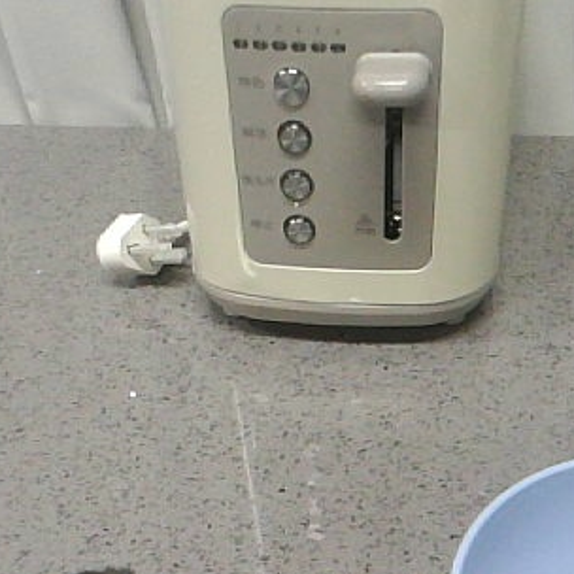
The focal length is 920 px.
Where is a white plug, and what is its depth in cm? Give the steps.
Pixel: (138, 244)
Opposite edges: (143, 214), (143, 274)
Size in the image = 274 - 214 = 60 px
Real size: about 3.1 cm
Distance from the camera = focal length * real size / size in the image = 920 * 3.1 / 60 = 47.5 cm
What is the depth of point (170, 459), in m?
0.382
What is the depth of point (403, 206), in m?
0.392
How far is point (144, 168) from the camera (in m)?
0.593
